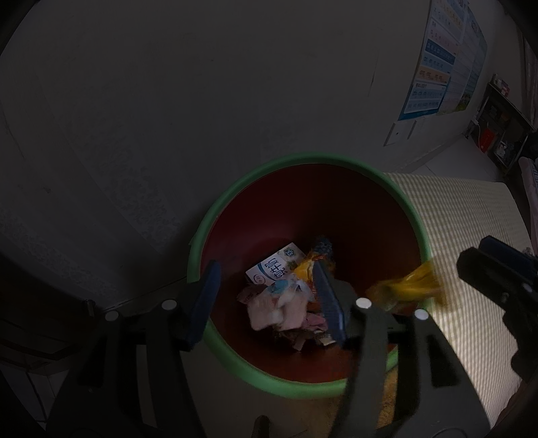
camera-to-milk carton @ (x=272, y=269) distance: 35 cm
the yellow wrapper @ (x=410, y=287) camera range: 12 cm
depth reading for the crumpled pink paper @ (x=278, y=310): 26 cm
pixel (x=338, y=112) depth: 36 cm
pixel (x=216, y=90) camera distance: 23 cm
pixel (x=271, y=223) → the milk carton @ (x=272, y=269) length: 9 cm
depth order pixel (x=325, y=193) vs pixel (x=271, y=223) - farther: pixel (x=271, y=223)
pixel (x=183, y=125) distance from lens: 24 cm
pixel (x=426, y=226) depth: 22 cm
